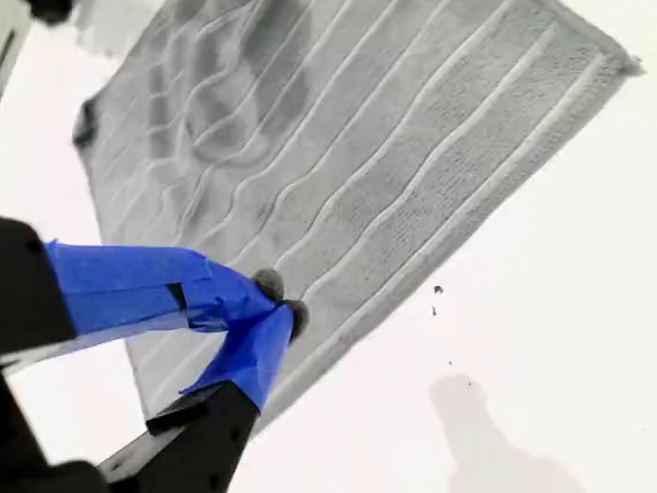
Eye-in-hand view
distance between the white table at (556, 328) and the spot at pixel (465, 42) - 126 millimeters
the spot at pixel (465, 42) depth - 228 millimeters
proximity winner the white table at (556, 328) vs the spot at pixel (187, 349) - the white table at (556, 328)
the spot at pixel (456, 483) camera range - 195 millimeters
